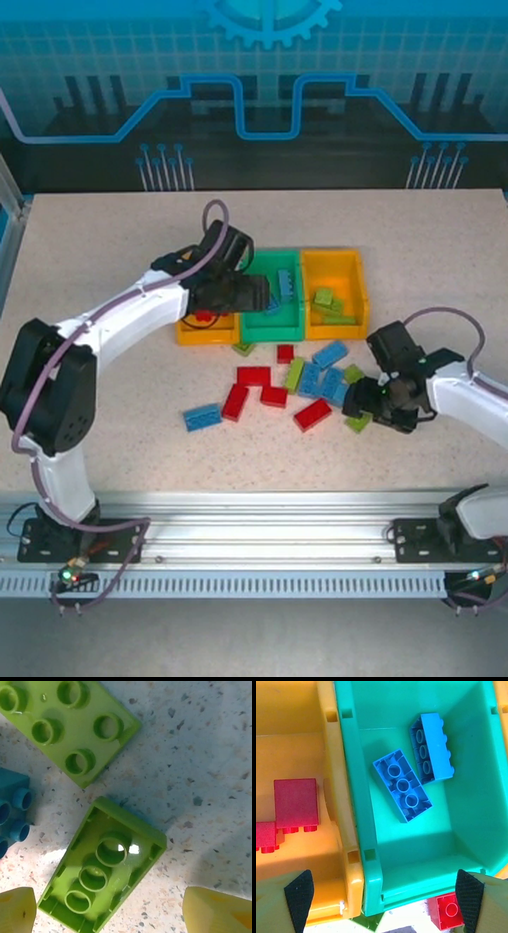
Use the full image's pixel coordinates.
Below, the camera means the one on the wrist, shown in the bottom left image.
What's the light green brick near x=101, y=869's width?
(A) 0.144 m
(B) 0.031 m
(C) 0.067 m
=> (B) 0.031 m
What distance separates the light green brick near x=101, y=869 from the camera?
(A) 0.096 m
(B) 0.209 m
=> (A) 0.096 m
